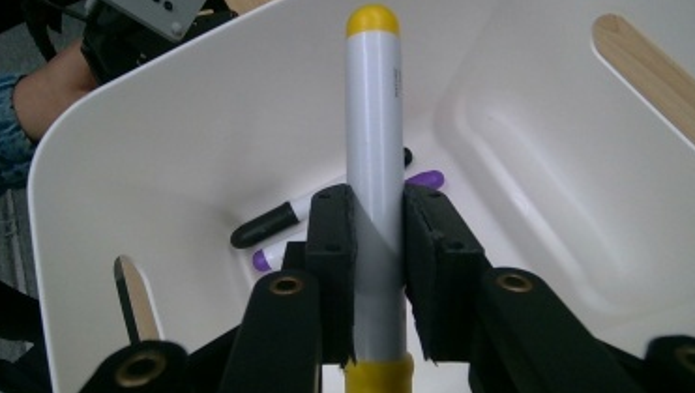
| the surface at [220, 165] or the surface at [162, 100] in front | the surface at [162, 100] |
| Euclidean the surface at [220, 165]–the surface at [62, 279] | 0.10 m |
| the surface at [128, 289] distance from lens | 0.17 m |
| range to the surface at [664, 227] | 0.21 m |
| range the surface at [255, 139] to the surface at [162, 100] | 0.06 m |
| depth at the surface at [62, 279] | 0.14 m |
